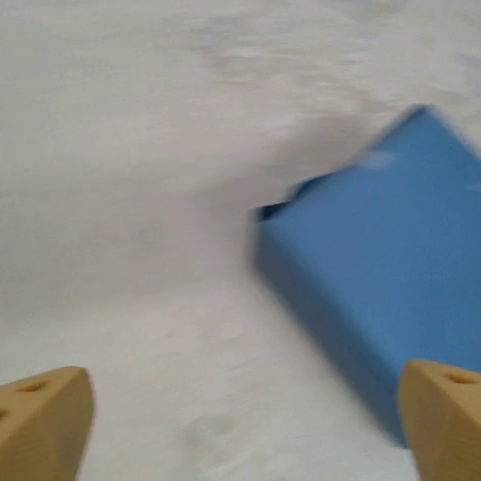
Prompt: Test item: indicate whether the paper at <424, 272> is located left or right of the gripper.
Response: Right.

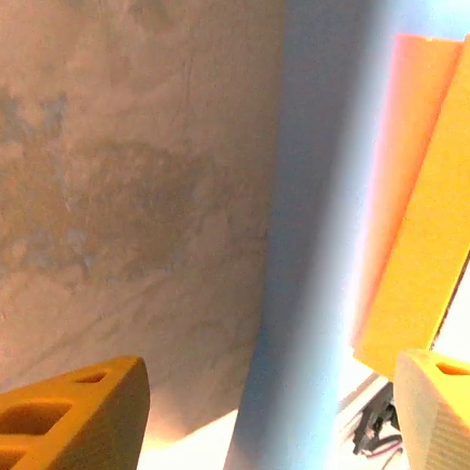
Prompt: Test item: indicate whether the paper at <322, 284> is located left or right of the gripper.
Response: Right.

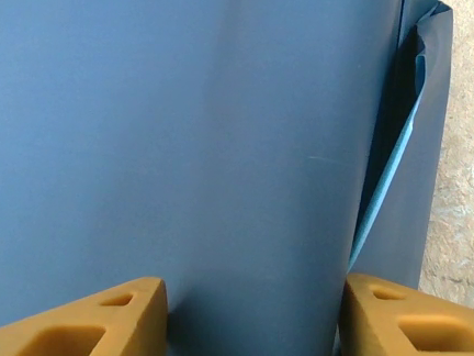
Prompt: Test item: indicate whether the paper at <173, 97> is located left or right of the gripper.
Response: Left.

